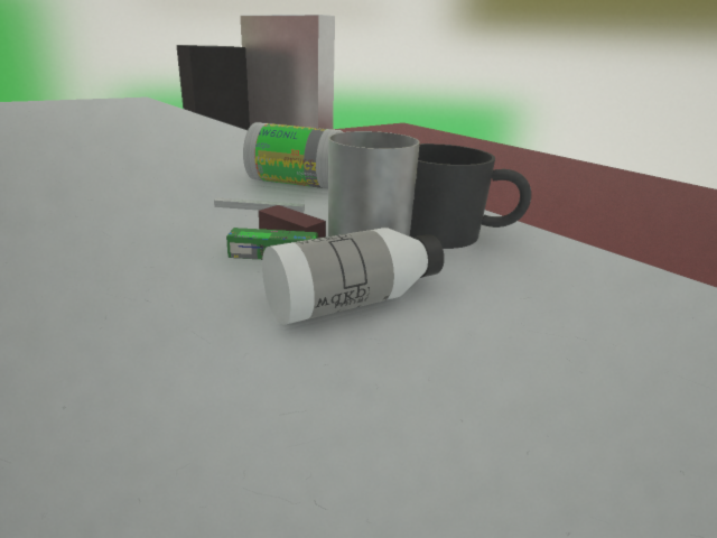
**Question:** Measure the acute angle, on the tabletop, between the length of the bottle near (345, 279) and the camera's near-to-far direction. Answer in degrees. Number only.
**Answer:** 60

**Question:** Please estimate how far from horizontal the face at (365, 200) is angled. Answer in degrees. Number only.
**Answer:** 89

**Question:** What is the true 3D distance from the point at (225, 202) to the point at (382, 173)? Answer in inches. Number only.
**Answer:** 9

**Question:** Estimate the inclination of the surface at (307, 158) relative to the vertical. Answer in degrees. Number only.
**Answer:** 10

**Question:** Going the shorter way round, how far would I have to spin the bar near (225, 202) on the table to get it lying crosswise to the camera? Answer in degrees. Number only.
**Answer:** 6

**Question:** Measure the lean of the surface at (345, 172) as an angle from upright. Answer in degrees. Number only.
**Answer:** 1

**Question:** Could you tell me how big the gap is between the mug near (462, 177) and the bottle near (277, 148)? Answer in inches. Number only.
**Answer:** 3

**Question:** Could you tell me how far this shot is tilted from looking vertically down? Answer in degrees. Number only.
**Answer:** 65

